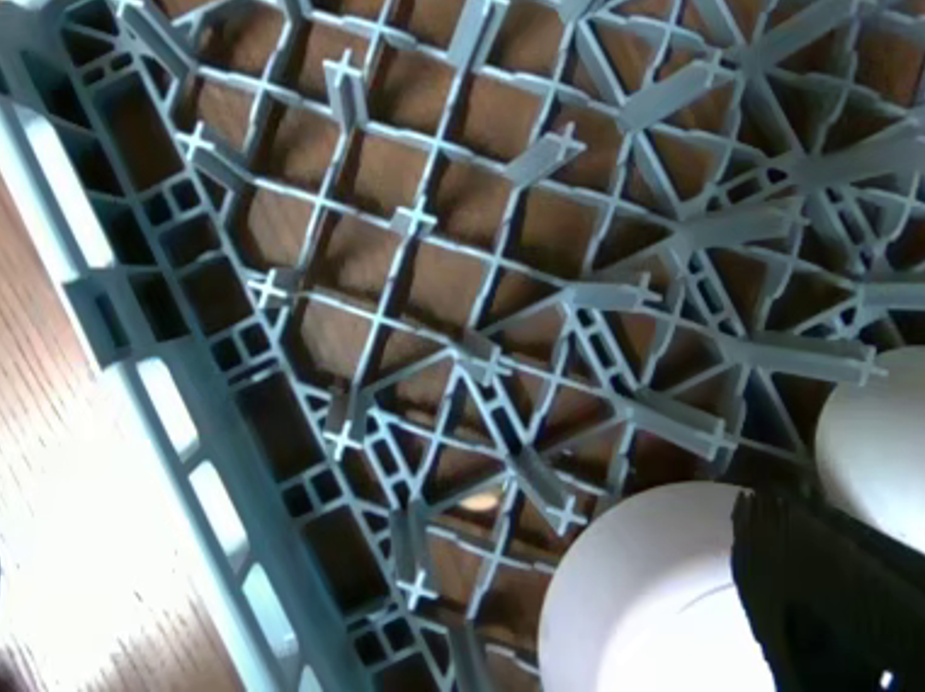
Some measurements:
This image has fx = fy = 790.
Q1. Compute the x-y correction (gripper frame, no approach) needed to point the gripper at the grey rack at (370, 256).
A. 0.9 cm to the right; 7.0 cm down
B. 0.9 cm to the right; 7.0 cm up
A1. A

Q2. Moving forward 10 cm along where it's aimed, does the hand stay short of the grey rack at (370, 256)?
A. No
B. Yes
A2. B

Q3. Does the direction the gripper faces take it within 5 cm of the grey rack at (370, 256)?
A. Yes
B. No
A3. B

